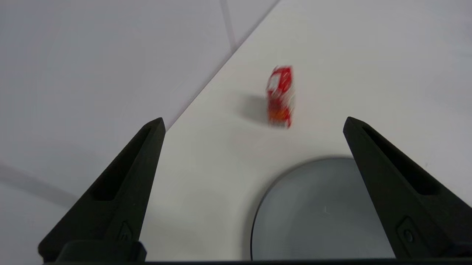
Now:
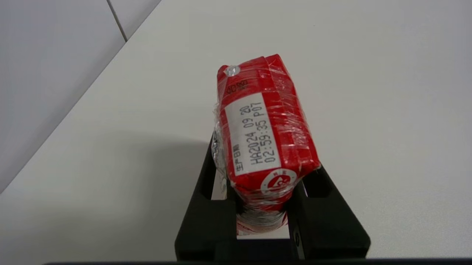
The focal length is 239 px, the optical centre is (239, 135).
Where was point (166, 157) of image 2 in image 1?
[240, 108]
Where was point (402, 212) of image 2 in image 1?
[332, 139]
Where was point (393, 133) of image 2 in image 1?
[344, 109]
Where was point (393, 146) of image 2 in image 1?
[341, 114]
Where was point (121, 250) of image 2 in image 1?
[220, 136]
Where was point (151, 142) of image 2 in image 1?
[235, 102]
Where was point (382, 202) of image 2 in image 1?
[324, 134]
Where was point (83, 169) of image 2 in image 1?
[208, 109]
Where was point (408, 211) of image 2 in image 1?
[335, 138]
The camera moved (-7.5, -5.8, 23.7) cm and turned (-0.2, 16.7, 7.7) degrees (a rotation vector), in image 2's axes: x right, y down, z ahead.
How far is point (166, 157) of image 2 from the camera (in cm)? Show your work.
In image 1: (240, 108)
Lens distortion: small
Without the rotation = (240, 108) rotated by (0.2, -16.7, -7.7) degrees = (165, 111)
Shift in y = 111 − 157 = -46 px
Pixels from centre = 111 − 135 = -24 px
Depth = (focal length × move down − pixels from centre × move ahead) / shift = (239 × (-5.8) − (-24) × 23.7) / (-46) = (-1386.2 − (-568.8)) / (-46) = -817.4 / (-46) = 17.8 cm
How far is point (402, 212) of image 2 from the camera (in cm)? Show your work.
In image 1: (332, 139)
Lens distortion: small
Without the rotation = (332, 139) rotated by (0.2, -16.7, -7.7) degrees = (258, 131)
Shift in x = 258 − 402 = -144 px
Pixels from centre = 258 − 239 = 19 px
Depth = (focal length × move right − pixels from centre × move ahead) / shift = (239 × (-7.5) − 19 × 23.7) / (-144) = (-1792.5 − 450.3) / (-144) = -2242.8 / (-144) = 15.6 cm
